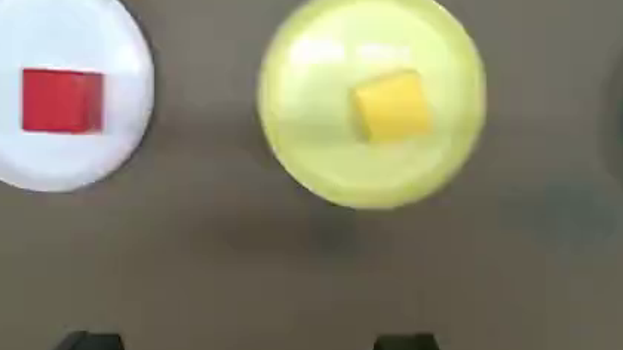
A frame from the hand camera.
Before I do anything, I need to know how wide the red cube is.
A) 1.2 cm B) 5.9 cm C) 2.1 cm D) 3.5 cm
Answer:
B) 5.9 cm
How much distance separates the camera from the red cube?
A) 202.4 cm B) 93.8 cm C) 43.5 cm D) 20.2 cm
Answer:
C) 43.5 cm
